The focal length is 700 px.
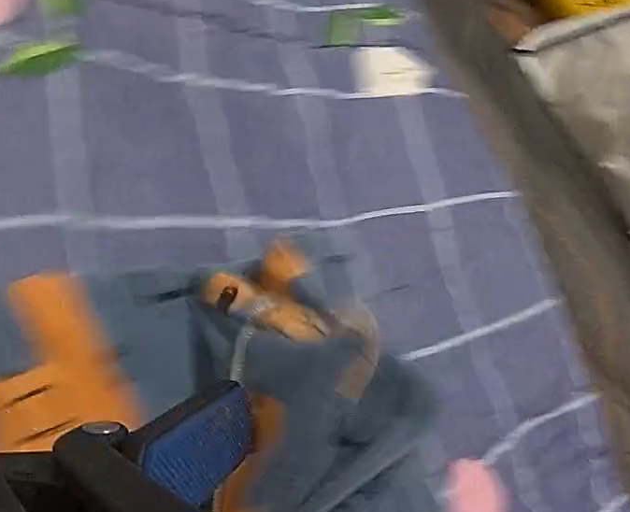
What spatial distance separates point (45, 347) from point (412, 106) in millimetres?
268

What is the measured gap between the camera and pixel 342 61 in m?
0.367

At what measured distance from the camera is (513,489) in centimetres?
29.4

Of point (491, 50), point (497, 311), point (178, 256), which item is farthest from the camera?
point (491, 50)

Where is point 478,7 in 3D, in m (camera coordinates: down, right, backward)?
(-0.287, 0.180, -0.753)

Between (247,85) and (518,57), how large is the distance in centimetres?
54.0

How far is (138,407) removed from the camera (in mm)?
175

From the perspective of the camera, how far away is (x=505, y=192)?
39.7 centimetres

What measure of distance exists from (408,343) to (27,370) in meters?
0.172

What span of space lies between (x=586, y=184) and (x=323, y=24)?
17.10 inches

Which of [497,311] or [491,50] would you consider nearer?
[497,311]

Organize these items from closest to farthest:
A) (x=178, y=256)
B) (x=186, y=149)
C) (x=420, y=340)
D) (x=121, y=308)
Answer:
1. (x=121, y=308)
2. (x=178, y=256)
3. (x=186, y=149)
4. (x=420, y=340)

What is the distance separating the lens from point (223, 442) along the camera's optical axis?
0.125m

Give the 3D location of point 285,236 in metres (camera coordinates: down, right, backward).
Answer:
(-0.007, -0.012, -0.275)

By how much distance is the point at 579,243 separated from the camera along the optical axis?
599mm

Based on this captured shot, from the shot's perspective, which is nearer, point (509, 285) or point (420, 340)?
point (420, 340)

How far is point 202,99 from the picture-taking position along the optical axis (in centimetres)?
27.8

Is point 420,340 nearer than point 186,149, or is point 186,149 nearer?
point 186,149

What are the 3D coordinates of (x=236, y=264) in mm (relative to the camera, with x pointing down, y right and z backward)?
(3, -28, -245)

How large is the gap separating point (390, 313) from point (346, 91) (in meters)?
0.125

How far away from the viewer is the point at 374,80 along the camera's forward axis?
1.224 feet

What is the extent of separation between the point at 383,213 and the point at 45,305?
0.629 feet

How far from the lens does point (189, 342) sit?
0.200 m
